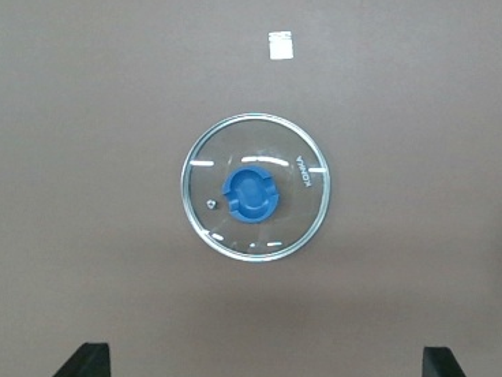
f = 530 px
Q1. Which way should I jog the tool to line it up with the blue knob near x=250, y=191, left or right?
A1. Hmm, left.

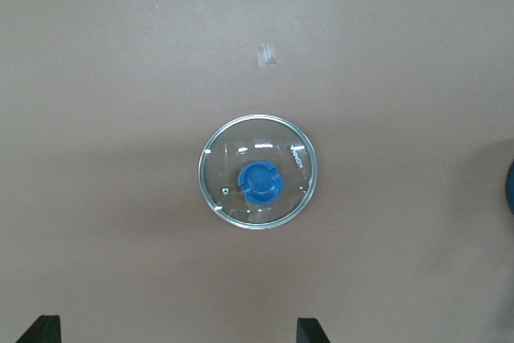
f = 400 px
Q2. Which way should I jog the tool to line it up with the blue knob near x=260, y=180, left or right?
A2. Hmm, right.

